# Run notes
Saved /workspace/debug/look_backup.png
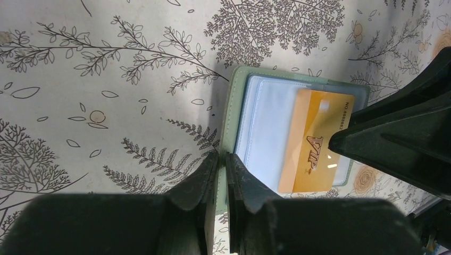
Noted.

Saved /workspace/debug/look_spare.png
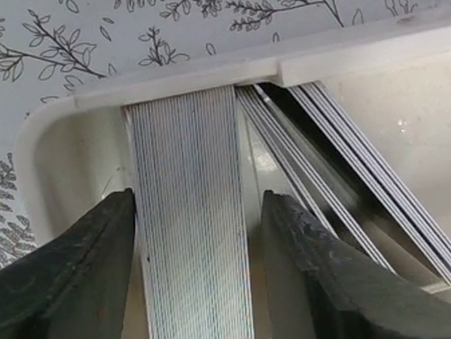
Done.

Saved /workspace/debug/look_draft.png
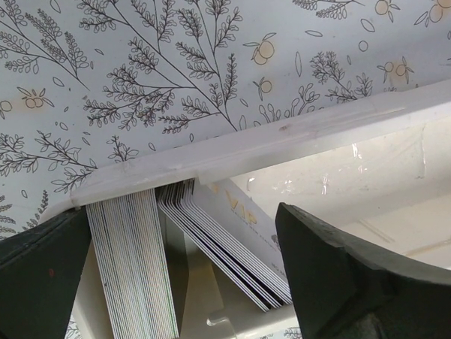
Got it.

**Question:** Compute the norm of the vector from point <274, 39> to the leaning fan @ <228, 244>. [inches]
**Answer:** Around 4.6 inches.

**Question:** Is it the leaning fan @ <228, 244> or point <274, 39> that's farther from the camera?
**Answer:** Point <274, 39>.

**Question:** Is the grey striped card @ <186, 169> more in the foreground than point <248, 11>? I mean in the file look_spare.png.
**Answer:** Yes.

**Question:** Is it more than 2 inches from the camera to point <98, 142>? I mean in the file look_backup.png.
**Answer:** Yes.

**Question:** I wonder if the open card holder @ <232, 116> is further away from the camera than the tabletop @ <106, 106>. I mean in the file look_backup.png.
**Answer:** Yes.

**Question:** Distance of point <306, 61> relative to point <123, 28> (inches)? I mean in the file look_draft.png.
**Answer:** Around 4.2 inches.

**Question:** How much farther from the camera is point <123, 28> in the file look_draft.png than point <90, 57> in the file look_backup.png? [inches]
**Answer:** 1.9 inches.

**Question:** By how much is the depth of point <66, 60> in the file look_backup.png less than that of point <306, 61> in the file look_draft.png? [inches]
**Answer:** 3.3 inches.

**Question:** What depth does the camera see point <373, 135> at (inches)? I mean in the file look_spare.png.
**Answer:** Around 8.7 inches.

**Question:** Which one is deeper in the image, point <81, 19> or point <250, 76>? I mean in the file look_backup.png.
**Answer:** Point <250, 76>.

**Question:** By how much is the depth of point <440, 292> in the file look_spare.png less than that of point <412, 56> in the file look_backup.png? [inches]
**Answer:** 2.0 inches.

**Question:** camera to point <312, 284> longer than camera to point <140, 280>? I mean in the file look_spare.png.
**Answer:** No.

